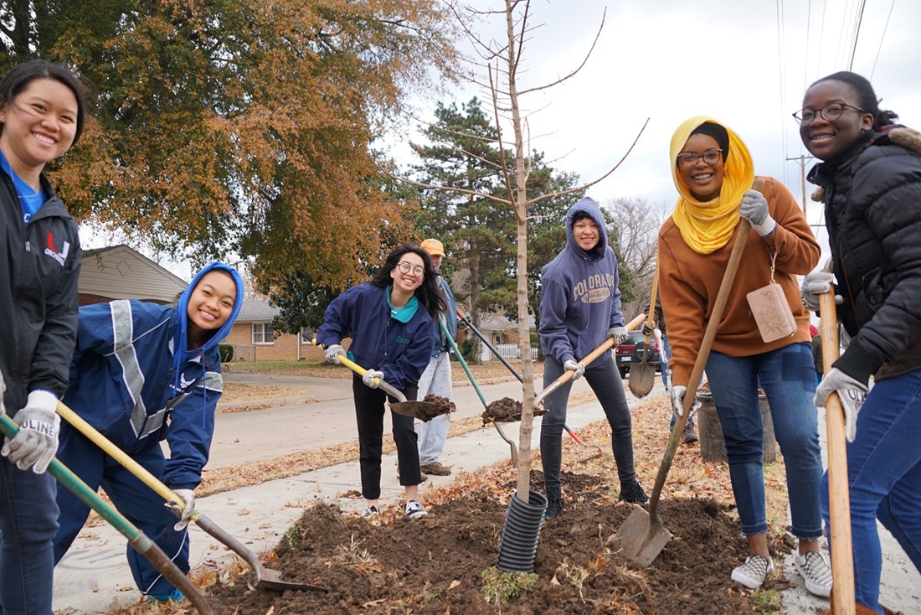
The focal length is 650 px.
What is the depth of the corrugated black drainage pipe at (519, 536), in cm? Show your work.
Endpoints: (530, 491), (513, 572)
Physical size: about 34.4 cm
Apparent size = sqrt((530 - 513)^2 + (572 - 491)^2) = 83 px
Depth = focal length * physical size / apparent size = 650 * 34.4 / 83 = 269.4 cm
